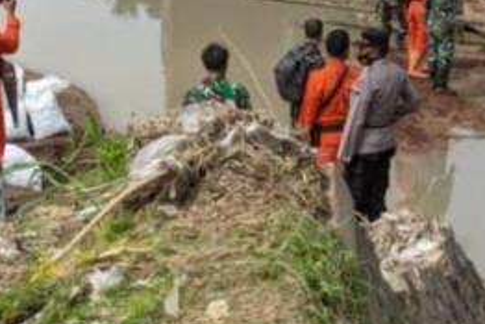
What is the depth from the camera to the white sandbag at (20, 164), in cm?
681.2
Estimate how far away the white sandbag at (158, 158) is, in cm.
367.0
